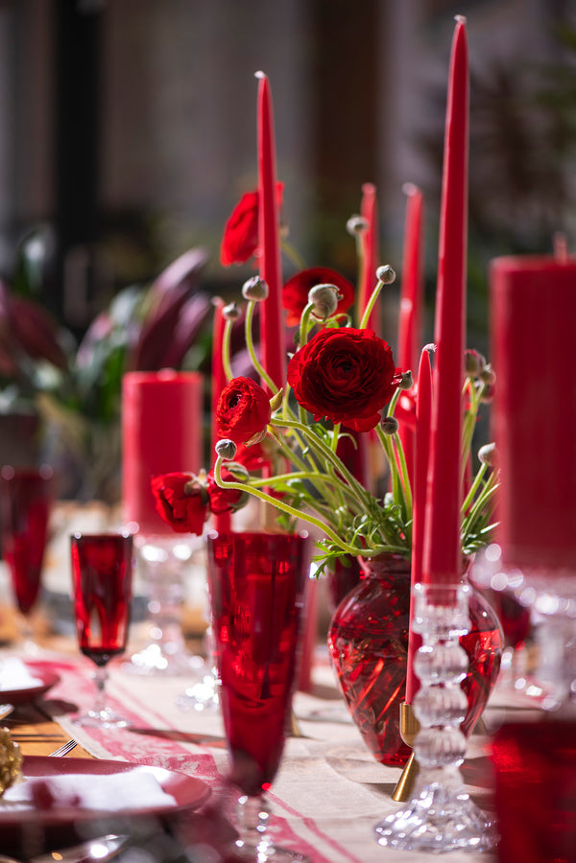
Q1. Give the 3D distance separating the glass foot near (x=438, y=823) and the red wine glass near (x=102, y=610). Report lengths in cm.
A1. 42.3 cm

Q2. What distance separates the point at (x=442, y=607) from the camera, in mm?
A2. 918 mm

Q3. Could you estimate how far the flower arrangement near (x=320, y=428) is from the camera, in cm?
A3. 113.9 cm

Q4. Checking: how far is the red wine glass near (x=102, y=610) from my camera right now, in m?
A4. 1.276 m

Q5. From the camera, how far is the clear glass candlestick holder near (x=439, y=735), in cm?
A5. 92.1 cm

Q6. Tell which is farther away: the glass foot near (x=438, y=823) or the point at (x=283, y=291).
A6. the point at (x=283, y=291)

